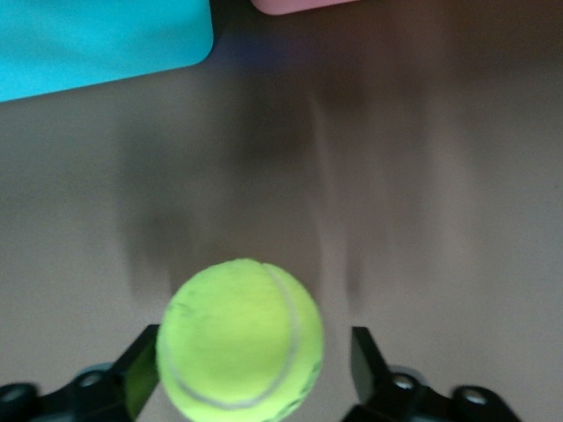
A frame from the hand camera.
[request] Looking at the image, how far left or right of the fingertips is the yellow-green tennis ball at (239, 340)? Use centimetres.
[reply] Left: 0.5cm.
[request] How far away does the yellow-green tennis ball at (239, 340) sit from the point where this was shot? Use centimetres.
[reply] About 11.9cm.
